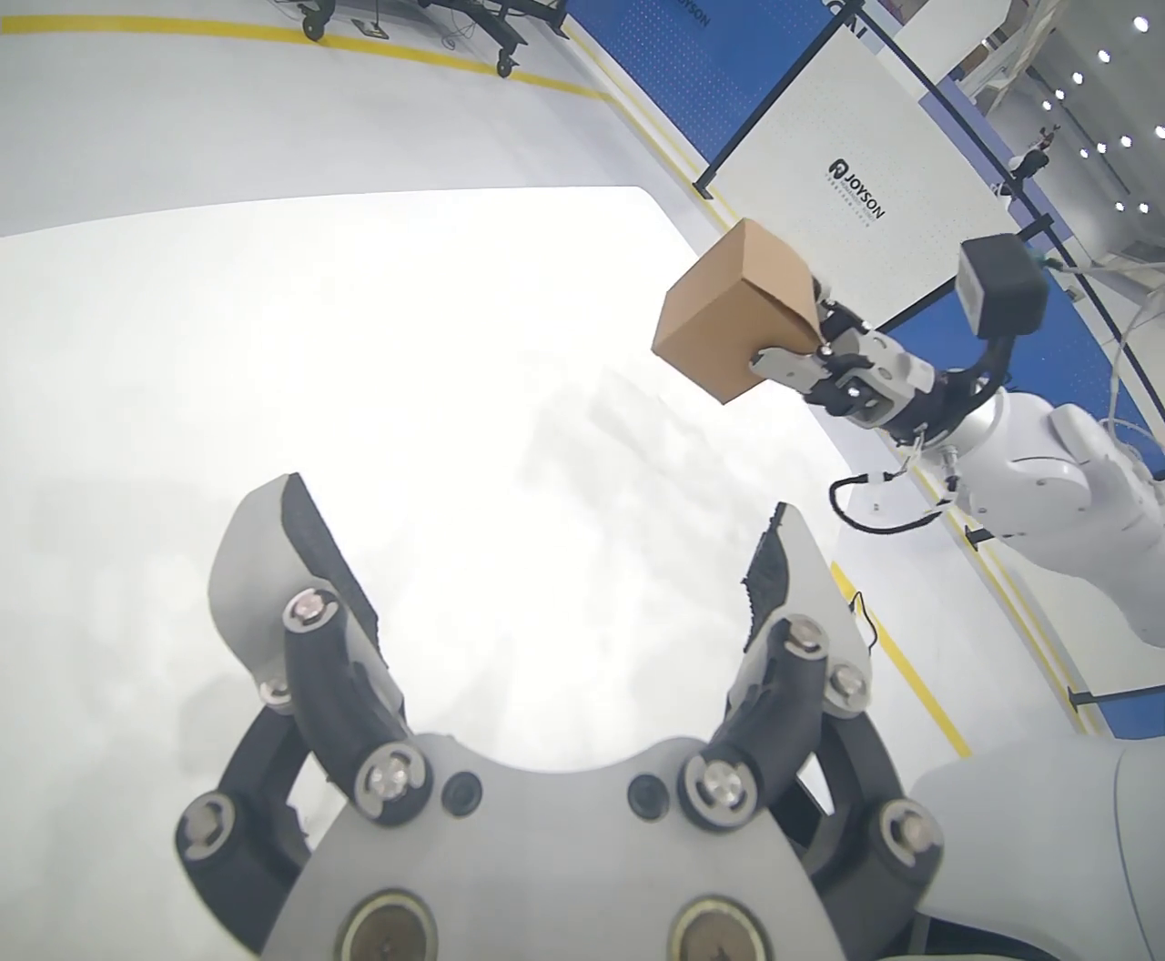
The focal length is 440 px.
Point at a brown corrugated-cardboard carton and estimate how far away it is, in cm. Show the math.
Position in the image: (746, 298)
Opposite edges: (686, 375), (801, 260)
Size in the image = √((801 - 686)² + (375 - 260)²) = 163 px
Physical size ≈ 11.2 cm
Distance from the camera = focal length · physical size / size in the image = 440 · 11.2 / 163 = 30.2 cm
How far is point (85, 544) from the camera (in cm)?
18.3
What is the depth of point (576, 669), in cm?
29.7
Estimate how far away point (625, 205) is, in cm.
62.9
